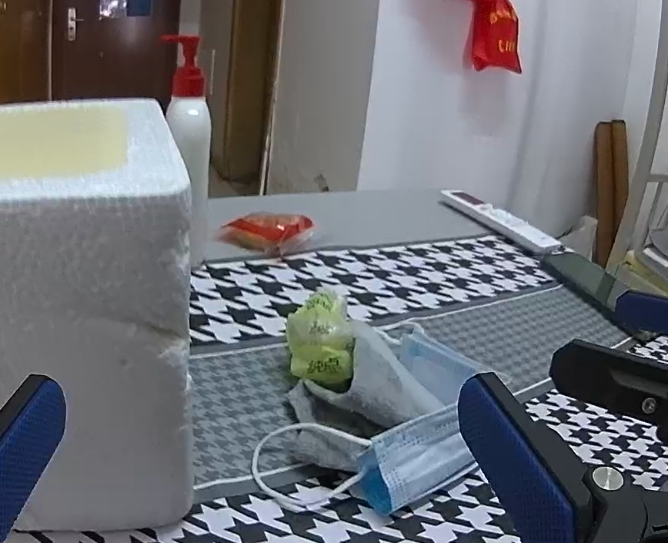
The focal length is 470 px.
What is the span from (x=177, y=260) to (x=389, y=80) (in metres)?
1.438

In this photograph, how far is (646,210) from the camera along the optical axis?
1.429 metres

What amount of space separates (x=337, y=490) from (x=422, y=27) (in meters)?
1.489

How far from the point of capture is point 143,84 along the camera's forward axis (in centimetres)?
338.7

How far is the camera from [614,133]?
6.725 feet

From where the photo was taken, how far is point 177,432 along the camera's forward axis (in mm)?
161

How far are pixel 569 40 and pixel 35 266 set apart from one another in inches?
85.89

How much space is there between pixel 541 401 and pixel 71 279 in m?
0.308

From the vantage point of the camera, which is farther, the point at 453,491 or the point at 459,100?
the point at 459,100

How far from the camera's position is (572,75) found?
179.3 cm

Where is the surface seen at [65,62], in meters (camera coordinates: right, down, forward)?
(-2.059, -1.632, 2.996)

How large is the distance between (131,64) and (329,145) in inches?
98.93

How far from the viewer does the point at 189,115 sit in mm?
351

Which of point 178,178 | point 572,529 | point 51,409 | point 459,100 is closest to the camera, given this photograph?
point 572,529

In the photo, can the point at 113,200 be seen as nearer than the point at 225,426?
Yes

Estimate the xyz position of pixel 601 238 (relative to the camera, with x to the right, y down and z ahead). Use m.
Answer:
(1.384, -0.142, 2.157)

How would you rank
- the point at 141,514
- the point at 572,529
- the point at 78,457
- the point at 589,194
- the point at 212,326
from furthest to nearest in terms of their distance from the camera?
the point at 589,194 → the point at 212,326 → the point at 141,514 → the point at 78,457 → the point at 572,529

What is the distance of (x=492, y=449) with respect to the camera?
98mm

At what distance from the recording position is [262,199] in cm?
58.0

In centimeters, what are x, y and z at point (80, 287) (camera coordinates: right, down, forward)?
(-7.0, 0.5, 11.9)

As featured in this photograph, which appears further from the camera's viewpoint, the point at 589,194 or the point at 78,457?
the point at 589,194

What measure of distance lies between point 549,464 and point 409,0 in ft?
5.033

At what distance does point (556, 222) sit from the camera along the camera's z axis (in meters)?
2.179
